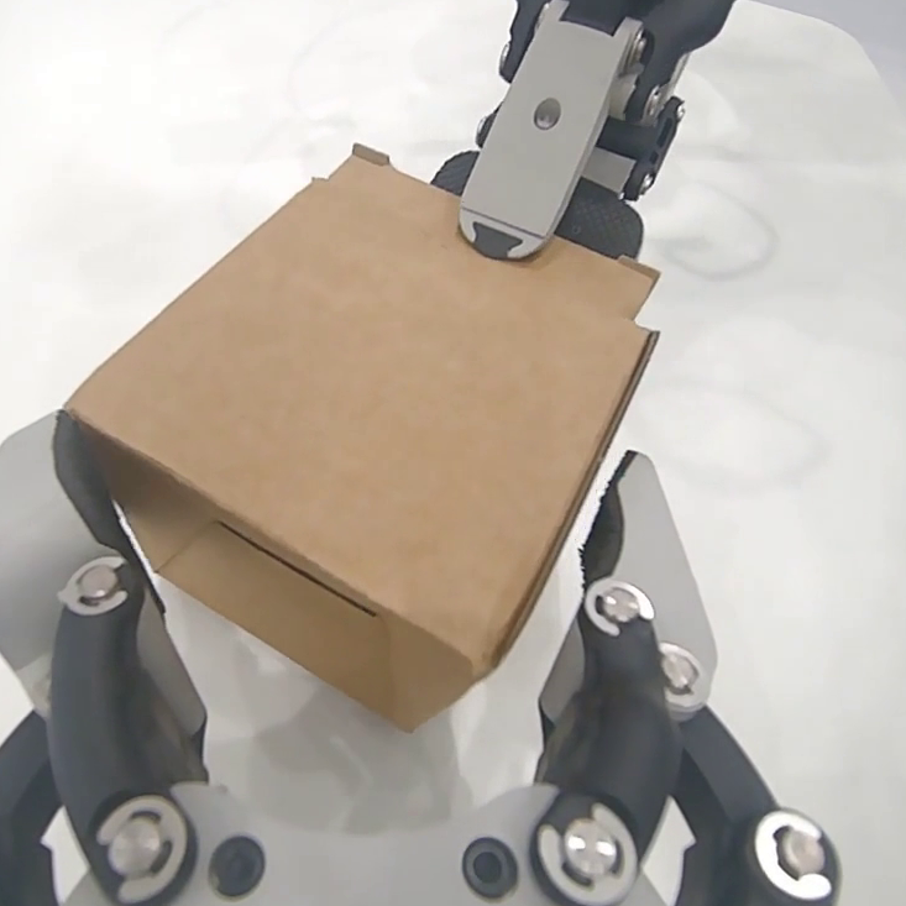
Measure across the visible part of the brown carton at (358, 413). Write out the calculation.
Real span: about 8.4 cm
Opposite edges: (162, 313), (573, 523)
Apparent span = sqrt((573 - 162)^2 + (523 - 313)^2) = 462 px
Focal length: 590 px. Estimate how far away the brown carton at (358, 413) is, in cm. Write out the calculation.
Distance from the camera = focal length * real span / apparent span = 590 * 8.4 / 462 = 10.7 cm
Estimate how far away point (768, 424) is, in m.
0.208
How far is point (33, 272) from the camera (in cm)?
21.7
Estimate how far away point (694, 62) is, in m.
0.344
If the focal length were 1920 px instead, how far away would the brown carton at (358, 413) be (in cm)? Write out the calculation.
Distance from the camera = focal length * real span / apparent span = 1920 * 8.4 / 462 = 34.9 cm
